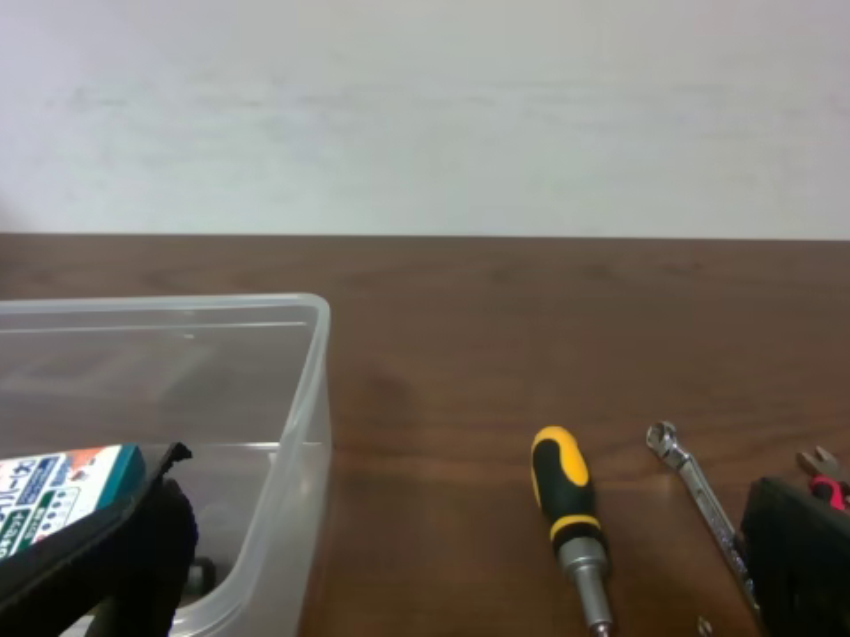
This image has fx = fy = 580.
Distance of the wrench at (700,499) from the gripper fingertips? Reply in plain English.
253 millimetres in a straight line.
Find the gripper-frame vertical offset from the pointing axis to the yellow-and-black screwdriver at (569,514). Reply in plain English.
Move 127 millimetres down.
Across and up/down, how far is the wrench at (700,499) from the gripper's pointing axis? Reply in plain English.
Shift 126 millimetres to the right and 145 millimetres down.
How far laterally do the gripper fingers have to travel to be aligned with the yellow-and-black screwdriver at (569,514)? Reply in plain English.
My estimate is 50 millimetres to the right.
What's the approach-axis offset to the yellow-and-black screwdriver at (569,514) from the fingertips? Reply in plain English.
The yellow-and-black screwdriver at (569,514): 137 millimetres.
